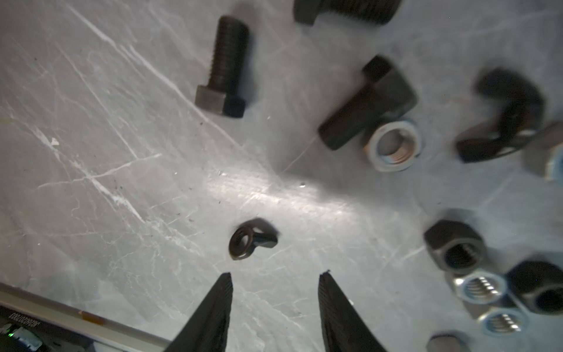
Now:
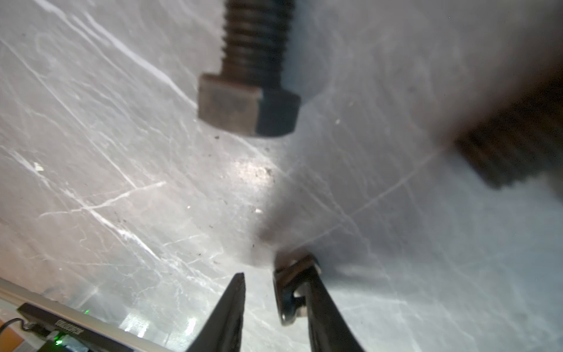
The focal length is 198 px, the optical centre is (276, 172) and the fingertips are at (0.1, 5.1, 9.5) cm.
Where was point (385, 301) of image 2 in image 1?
[304, 240]
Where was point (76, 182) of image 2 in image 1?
[87, 154]
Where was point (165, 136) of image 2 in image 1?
[167, 121]
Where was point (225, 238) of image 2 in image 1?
[199, 198]
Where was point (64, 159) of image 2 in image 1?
[81, 135]
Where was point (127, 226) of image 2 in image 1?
[122, 192]
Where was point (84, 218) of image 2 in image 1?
[83, 187]
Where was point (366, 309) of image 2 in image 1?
[293, 249]
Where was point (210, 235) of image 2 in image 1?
[188, 195]
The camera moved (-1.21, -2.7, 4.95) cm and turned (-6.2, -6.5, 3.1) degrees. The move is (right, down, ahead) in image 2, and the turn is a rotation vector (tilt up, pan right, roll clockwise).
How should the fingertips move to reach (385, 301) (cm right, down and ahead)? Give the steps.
Same point in image 1: (304, 240)
Lens distortion: small
Corrected for the turn = (304, 240) rotated by (6.2, 6.5, -3.1) degrees = (329, 216)
Disparity in y = 216 - 301 = -85 px
Pixels from centre = 216 - 172 = 44 px
Depth = (focal length * move down - pixels from centre * move ahead) / disparity = (198 * (-2.7) - 44 * 4.95) / (-85) = (-534.6 - 217.8) / (-85) = -752.4 / (-85) = 8.9 cm
Right of the camera ~ 4.9 cm
Down from the camera ~ 5.4 cm
Offset = (right, down, depth) - fingertips = (4.9, 5.4, 8.9) - (0.1, 5.1, 9.5) = (4.8, 0.3, -0.6) cm
If I closed now, would that point be between the fingertips? maybe
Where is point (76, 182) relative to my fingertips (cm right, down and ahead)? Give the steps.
Same point in image 1: (87, 154)
Lens distortion: small
Corrected for the turn = (87, 154) rotated by (6.2, 6.5, -3.1) degrees = (123, 144)
Disparity in x = 123 - 76 = 47 px
Pixels from centre = 123 - 276 = -153 px
Depth = (focal length * move right - pixels from centre * move ahead) / disparity = (198 * (-1.21) - (-153) * 4.95) / 47 = (-239.58 - (-757.35)) / 47 = 517.77 / 47 = 11.0 cm
Right of the camera = (x - centre x) * depth / focal length = (76 - 276) * 11.0 / 198 = -11.1 cm
Down from the camera = (y - centre y) * depth / focal length = (182 - 172) * 11.0 / 198 = 0.6 cm
Offset = (right, down, depth) - fingertips = (-11.1, 0.6, 11.0) - (0.1, 5.1, 9.5) = (-11.2, -4.5, 1.5) cm
If I closed now, would that point be between the fingertips? no
